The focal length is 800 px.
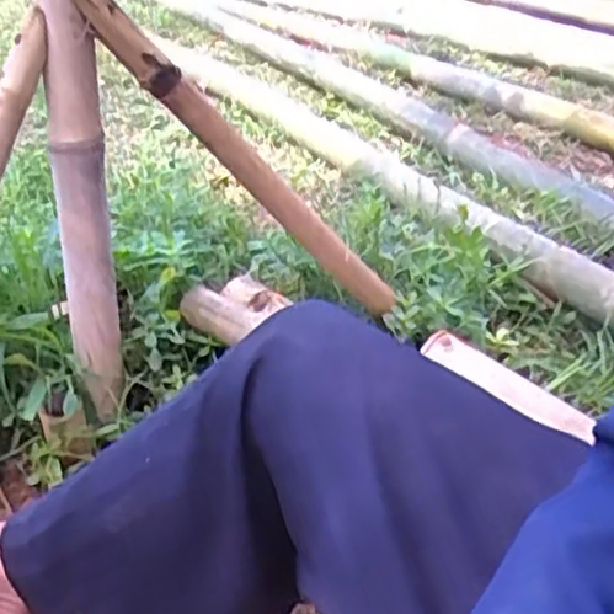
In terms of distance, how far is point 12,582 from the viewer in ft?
2.215

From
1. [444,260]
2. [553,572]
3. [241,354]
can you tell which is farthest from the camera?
[444,260]

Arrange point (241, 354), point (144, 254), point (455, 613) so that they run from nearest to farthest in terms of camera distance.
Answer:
point (455, 613), point (241, 354), point (144, 254)

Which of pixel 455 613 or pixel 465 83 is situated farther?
pixel 465 83

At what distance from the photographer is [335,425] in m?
0.502

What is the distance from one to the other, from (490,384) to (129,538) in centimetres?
49.0

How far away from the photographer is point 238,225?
1.259 m

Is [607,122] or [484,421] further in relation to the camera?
[607,122]

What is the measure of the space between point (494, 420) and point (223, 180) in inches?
41.92

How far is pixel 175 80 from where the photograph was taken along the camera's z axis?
0.822 meters

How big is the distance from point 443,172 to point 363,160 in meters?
0.151

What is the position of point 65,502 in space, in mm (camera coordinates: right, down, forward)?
(-197, 160, 658)

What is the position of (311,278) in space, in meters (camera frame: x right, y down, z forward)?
(0.006, -0.040, 1.119)

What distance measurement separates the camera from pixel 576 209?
1366mm

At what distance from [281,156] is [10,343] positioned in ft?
2.555

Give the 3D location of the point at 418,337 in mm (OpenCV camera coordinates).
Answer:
(143, 39, 1043)

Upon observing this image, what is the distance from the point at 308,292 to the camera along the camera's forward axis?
1.123 meters

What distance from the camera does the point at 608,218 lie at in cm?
134.2

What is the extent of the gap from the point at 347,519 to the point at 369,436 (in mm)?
52

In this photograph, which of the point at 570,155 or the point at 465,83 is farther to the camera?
the point at 465,83

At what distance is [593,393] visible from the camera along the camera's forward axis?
3.518 feet

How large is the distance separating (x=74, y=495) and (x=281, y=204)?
0.428 meters

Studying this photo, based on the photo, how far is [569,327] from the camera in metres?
1.174
